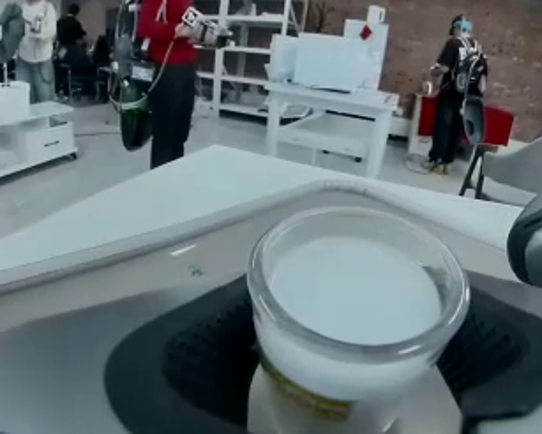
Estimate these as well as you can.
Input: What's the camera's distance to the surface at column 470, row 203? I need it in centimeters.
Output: About 27.0 cm.
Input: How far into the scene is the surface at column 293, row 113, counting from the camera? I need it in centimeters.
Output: About 284.4 cm.
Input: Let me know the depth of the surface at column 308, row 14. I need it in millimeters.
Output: About 3093 mm.
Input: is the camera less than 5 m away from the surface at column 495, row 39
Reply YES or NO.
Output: YES.
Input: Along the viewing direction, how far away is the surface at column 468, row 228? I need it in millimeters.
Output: About 213 mm.
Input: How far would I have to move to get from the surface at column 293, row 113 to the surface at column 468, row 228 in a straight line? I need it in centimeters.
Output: About 287.6 cm.
